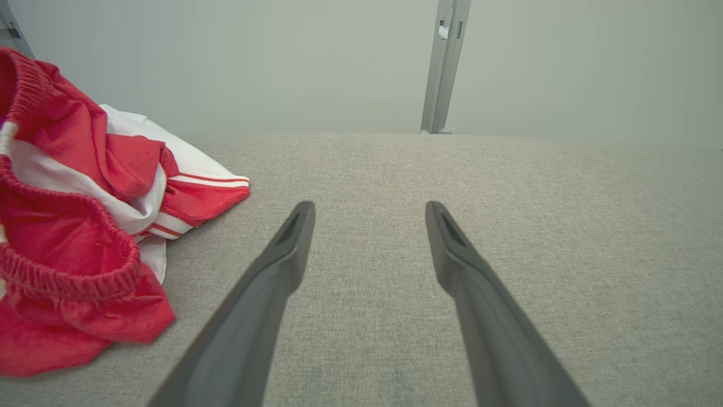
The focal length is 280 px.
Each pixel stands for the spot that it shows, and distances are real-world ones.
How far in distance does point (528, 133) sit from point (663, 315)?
685 mm

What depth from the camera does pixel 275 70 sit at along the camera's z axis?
25.91 inches

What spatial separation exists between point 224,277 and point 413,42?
2.077 feet

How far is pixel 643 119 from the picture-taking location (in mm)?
755

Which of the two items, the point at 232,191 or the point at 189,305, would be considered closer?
the point at 189,305

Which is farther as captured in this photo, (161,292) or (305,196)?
(305,196)

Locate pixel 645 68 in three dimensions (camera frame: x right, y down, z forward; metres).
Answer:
(0.728, -0.319, 0.676)

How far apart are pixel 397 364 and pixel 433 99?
67.2 centimetres

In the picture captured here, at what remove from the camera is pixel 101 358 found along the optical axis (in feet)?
0.52

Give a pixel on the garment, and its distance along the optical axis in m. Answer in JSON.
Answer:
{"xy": [85, 225], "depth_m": 0.172}

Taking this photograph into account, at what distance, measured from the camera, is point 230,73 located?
2.154ft

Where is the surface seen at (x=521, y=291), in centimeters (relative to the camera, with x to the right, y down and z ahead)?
(11.6, 7.4, 20.1)

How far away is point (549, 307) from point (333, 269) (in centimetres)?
15.8

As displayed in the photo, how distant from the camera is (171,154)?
0.26m

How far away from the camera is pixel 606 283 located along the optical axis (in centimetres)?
20.7

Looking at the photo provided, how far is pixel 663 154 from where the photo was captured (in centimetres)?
41.0

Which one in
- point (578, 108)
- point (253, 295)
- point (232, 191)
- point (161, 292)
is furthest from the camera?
point (578, 108)

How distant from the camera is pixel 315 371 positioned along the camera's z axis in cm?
16.1
